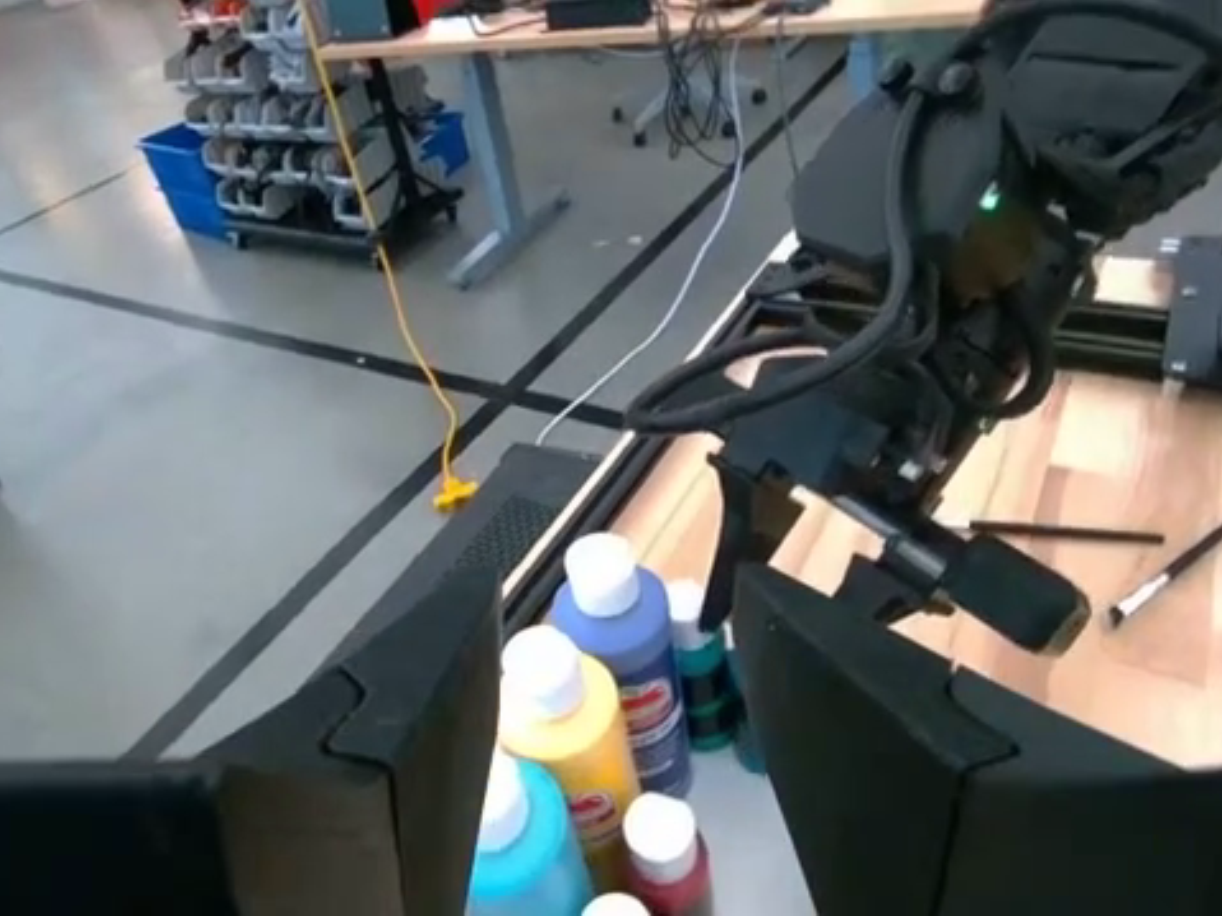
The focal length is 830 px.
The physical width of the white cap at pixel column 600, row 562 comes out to 2.7 cm.
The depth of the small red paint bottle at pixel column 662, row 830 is 30.5 cm.
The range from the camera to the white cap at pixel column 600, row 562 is 32.4 cm.
